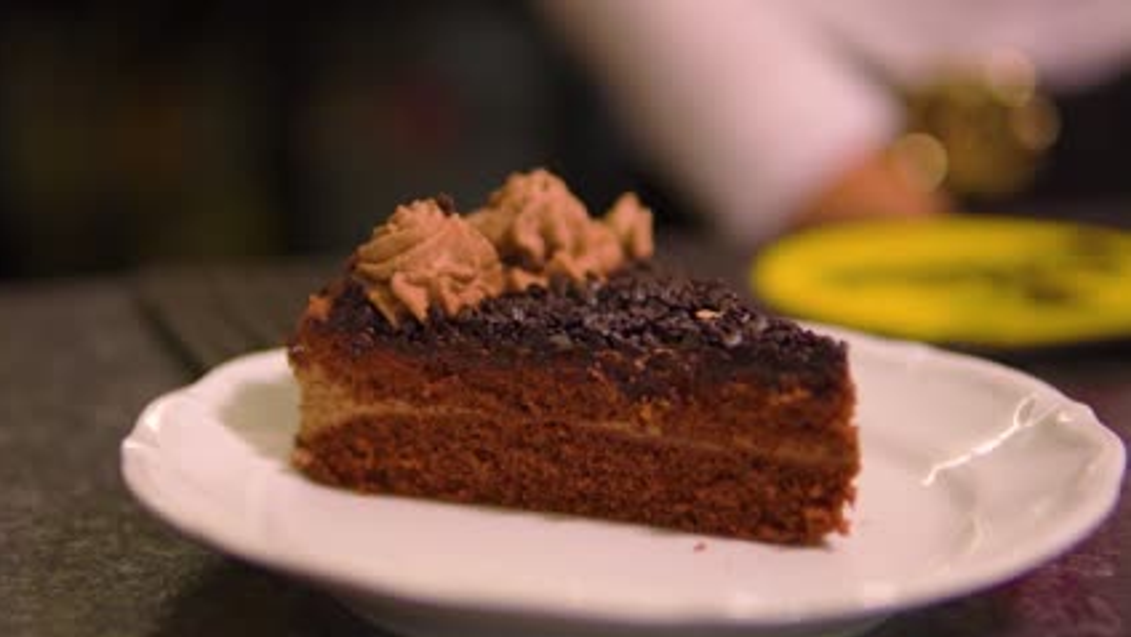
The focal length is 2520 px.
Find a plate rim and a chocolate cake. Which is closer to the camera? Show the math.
Plate rim: at (593, 611), depth ~ 45.0 cm
Chocolate cake: at (566, 379), depth ~ 55.0 cm
Compare the depths: 45.0 < 55.0
Answer: plate rim
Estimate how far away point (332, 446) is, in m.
0.555
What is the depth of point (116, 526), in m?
0.565
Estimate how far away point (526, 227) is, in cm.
57.9
